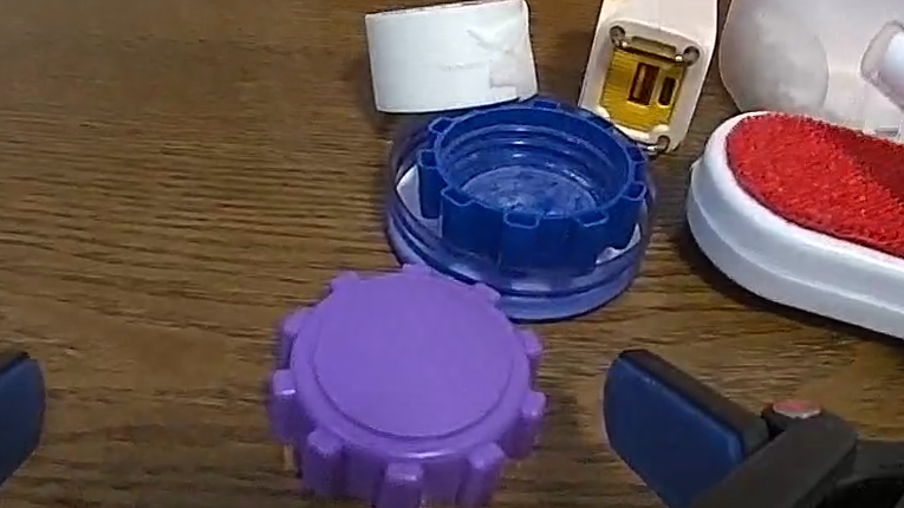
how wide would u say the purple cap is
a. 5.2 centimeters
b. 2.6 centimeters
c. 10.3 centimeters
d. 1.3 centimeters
a
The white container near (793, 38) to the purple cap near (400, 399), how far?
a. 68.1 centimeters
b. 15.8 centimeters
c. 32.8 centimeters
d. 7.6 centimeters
b
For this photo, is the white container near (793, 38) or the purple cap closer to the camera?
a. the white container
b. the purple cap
b
